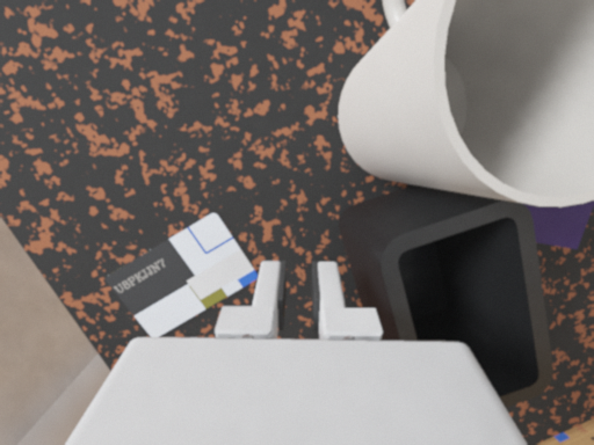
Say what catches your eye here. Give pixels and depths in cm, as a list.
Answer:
- mug (492, 95): 16.9 cm
- bin (455, 279): 19.8 cm
- card (182, 276): 20.1 cm

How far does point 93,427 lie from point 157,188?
14.2 centimetres

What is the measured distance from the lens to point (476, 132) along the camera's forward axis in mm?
180

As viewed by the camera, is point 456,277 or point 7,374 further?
point 7,374

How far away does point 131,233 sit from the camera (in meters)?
0.19

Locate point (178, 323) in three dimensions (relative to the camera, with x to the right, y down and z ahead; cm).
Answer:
(-8.3, 7.0, 20.7)

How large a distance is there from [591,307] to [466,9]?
247 mm

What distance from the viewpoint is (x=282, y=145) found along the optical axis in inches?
7.47

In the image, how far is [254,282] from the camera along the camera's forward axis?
0.679ft

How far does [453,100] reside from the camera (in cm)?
19.0

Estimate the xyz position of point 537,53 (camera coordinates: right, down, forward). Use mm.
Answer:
(109, -77, 136)

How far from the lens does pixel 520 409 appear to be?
25.1 centimetres

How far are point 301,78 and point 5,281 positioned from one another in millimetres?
519

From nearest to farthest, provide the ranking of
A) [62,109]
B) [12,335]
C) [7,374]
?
[62,109] → [7,374] → [12,335]

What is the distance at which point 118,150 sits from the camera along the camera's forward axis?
18.2 centimetres

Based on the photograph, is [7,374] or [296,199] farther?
[7,374]

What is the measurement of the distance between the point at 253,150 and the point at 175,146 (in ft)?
0.16

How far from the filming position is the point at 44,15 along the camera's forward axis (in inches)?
6.47
